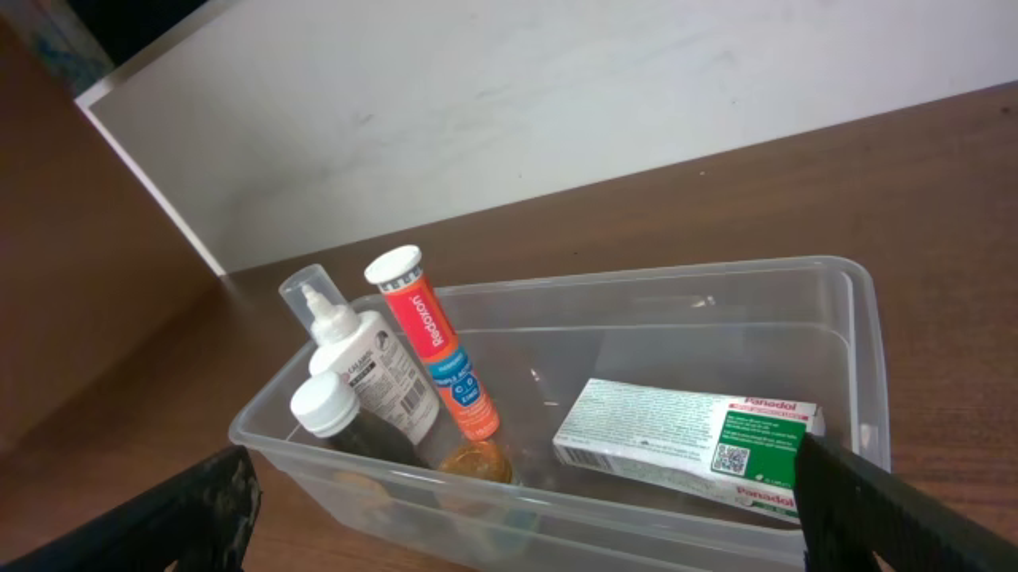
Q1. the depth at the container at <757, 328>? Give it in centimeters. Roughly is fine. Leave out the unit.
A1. 25

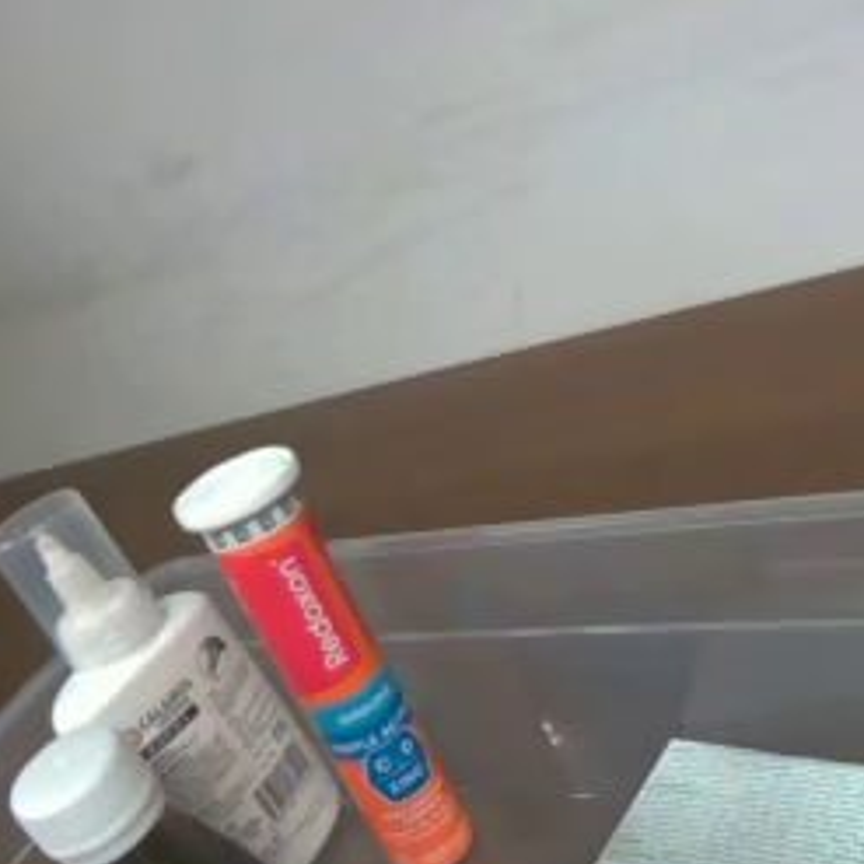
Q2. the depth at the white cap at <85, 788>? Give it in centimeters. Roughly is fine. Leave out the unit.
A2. 26

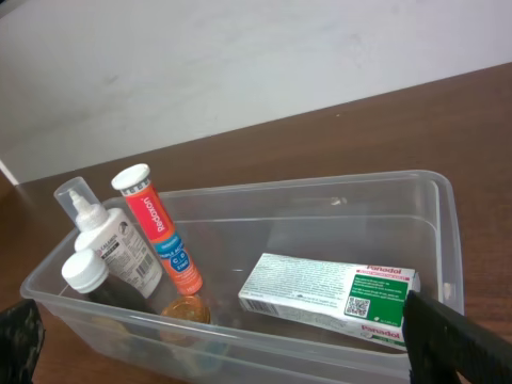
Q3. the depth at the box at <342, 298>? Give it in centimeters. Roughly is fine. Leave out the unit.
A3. 24

